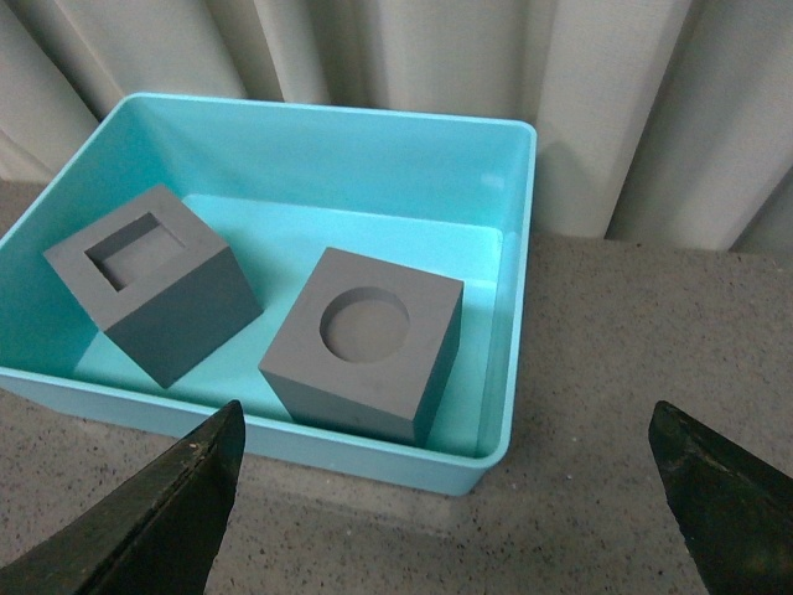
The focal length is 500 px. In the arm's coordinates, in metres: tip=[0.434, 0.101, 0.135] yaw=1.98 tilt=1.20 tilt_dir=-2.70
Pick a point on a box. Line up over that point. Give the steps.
Box: pixel (161, 284)
Going straight down, the gripper lands at: (446, 592)
Gap right in the image: about -0.165 m
Gap up in the image: about 0.152 m
Image right, in the arm's axes = (cos(yaw), sin(yaw)) = (cos(1.98), sin(1.98)) = (-0.398, 0.917)
Image up, in the arm's axes = (-sin(yaw), cos(yaw)) = (-0.917, -0.398)
Move = gap right * image right + gap up * image up = -0.165 * (-0.398, 0.917) + 0.152 * (-0.917, -0.398) = (-0.074, -0.212) m
Target = tip + move = (0.434, 0.101) + (-0.074, -0.212) = (0.360, -0.111) m
Distance to move = sqrt((-0.074)^2 + (-0.212)^2) = 0.225 m
Lined up to begin with (within 0.02 m)? 0.225 >= 0.02, so no
